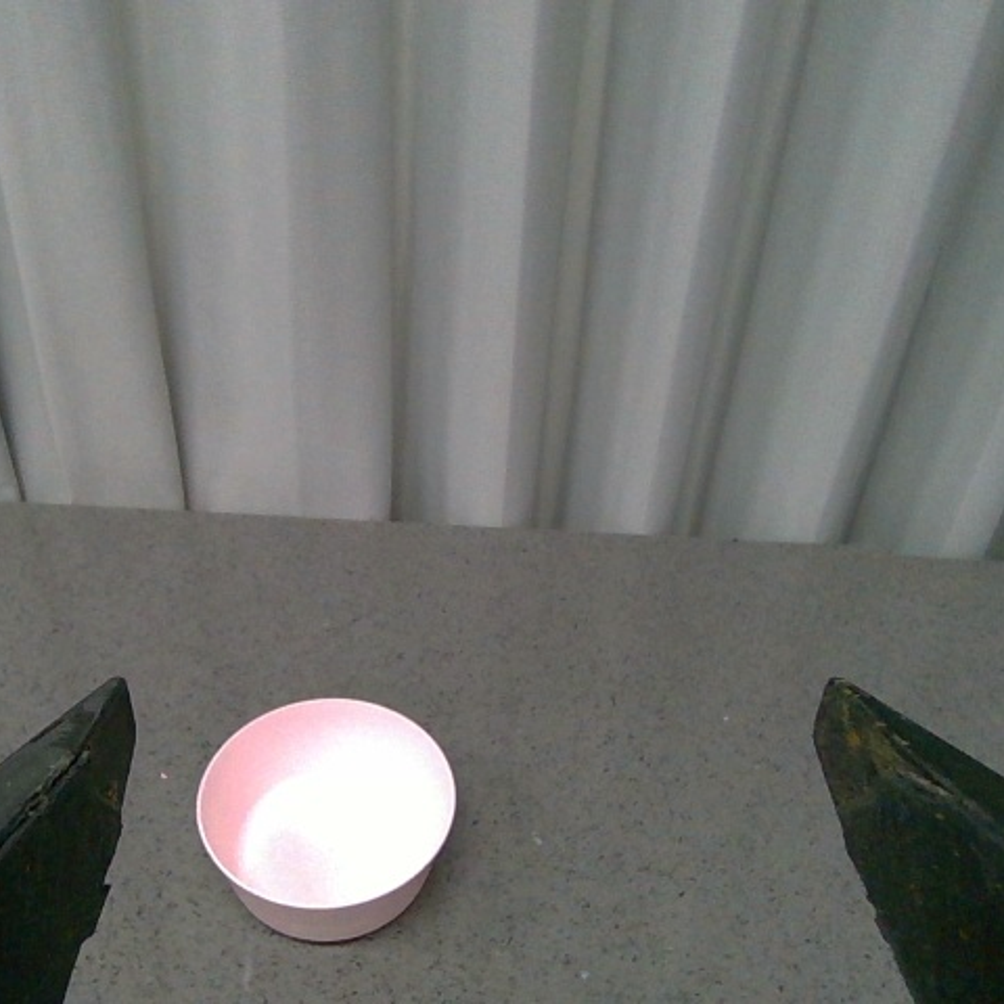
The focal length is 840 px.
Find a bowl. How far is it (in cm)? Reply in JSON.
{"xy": [325, 816], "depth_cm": 43.4}
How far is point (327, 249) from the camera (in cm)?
58.1
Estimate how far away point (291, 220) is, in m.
0.568
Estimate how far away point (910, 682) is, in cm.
52.8
